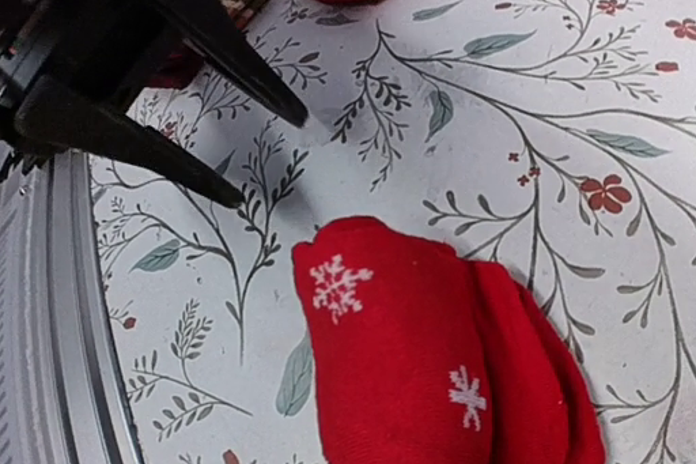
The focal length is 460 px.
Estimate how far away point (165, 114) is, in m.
0.25
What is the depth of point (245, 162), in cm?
19.7
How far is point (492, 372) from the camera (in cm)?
10.7
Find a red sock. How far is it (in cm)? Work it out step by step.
Pixel: (386, 295)
Edge pixels: (319, 419), (490, 391)
Size in pixels = √((490 - 319)² + (419 - 391)²) = 173 px
Real size ≈ 3.6 cm
Distance from the camera = focal length × real size / size in pixels = 460 × 3.6 / 173 = 9.6 cm
